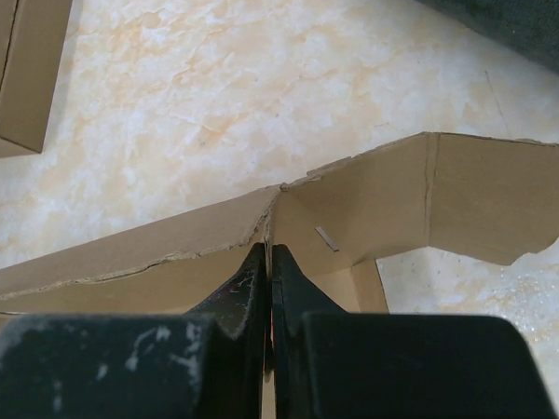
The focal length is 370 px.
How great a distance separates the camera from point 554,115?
291mm

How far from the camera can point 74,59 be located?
0.49m

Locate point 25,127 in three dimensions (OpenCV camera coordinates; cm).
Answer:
(-31.9, -10.3, 45.0)

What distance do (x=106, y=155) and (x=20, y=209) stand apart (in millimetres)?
143

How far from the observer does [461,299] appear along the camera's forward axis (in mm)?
282

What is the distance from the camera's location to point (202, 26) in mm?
431

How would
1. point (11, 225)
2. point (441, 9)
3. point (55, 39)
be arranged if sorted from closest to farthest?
point (441, 9)
point (11, 225)
point (55, 39)

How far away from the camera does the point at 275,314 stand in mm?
85

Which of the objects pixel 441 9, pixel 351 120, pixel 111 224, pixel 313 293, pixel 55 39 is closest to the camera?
pixel 313 293

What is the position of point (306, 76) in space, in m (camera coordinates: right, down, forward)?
(0.027, -0.135, 0.370)

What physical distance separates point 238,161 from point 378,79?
157 millimetres

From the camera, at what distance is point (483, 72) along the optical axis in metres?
0.32

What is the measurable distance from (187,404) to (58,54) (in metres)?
0.60

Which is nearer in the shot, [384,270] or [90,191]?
[384,270]

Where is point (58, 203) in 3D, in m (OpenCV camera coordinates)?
(-0.270, -0.007, 0.439)

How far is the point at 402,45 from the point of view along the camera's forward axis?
0.35 m

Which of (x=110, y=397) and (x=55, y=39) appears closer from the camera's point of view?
(x=110, y=397)

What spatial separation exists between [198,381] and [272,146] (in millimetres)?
341

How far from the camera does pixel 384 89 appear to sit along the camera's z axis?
13.42 inches

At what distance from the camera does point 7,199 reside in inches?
18.48

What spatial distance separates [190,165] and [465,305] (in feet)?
0.95

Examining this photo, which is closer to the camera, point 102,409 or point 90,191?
point 102,409

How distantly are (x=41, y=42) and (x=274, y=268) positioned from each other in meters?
0.53
